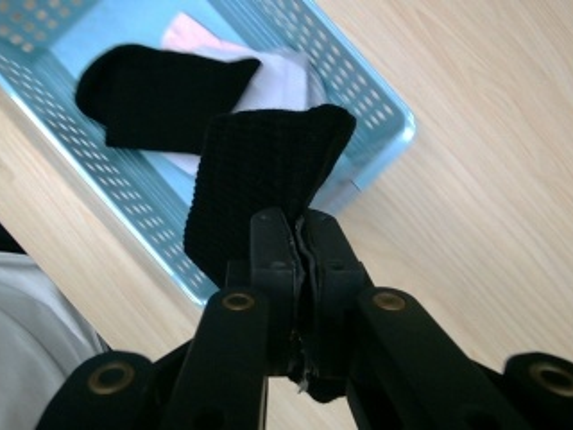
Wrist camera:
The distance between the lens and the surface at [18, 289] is 0.39 m.
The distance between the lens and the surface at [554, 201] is 0.38 m.
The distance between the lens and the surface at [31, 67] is 0.34 m.
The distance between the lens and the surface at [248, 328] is 0.06 m.
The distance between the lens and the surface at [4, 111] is 0.35 m.
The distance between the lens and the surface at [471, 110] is 0.38 m.
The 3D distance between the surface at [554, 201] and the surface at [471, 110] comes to 0.12 m.
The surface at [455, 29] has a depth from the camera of 0.37 m.
